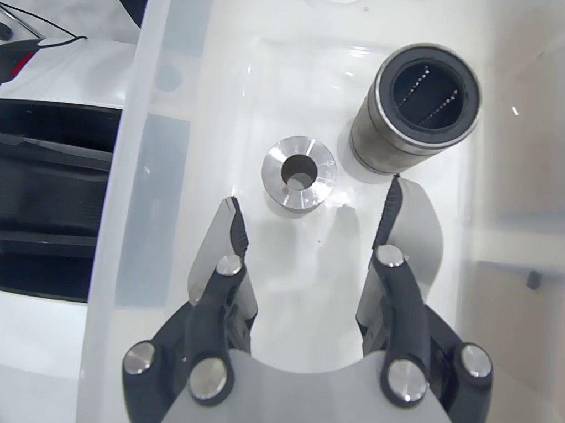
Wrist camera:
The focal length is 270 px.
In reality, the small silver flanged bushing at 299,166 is thirty-seven millimetres wide.
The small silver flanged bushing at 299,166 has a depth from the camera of one hundred thirty-nine millimetres.
